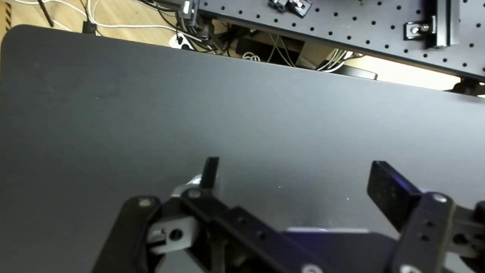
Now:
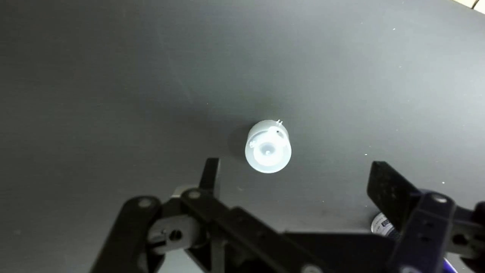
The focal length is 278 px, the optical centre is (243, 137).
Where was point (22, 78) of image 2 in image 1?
[22, 176]
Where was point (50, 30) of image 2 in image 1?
[39, 139]
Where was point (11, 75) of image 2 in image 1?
[15, 176]
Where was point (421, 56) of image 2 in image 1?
[291, 105]
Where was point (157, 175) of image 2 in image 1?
hidden
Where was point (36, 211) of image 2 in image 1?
out of view
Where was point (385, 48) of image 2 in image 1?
[265, 105]
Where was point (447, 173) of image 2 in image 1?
[346, 187]
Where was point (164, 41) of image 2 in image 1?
[114, 131]
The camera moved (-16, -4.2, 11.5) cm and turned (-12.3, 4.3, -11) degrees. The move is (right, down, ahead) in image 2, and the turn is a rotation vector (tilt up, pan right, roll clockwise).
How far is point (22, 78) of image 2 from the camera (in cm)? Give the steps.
Same point in image 1: (22, 176)
Lens distortion: small
With the camera's turn undone = (22, 176) rotated by (12.3, -4.3, 11) degrees = (-14, 69)
Disparity in x = -14 - 22 = -36 px
Pixels from centre = -14 - 243 = -257 px
Depth = (focal length * move right - pixels from centre * move ahead) / disparity = (278 * (-16) - (-257) * 11.5) / (-36) = (-4448 - (-2955.5)) / (-36) = -1492.5 / (-36) = 41.5 cm
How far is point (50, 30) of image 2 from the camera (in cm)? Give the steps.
Same point in image 1: (39, 139)
Lens distortion: small
With the camera's turn undone = (39, 139) rotated by (12.3, -4.3, 11) degrees = (6, 31)
Disparity in x = 6 - 50 = -44 px
Pixels from centre = 6 - 243 = -237 px
Depth = (focal length * move right - pixels from centre * move ahead) / disparity = (278 * (-16) - (-237) * 11.5) / (-44) = (-4448 - (-2725.5)) / (-44) = -1722.5 / (-44) = 39.1 cm
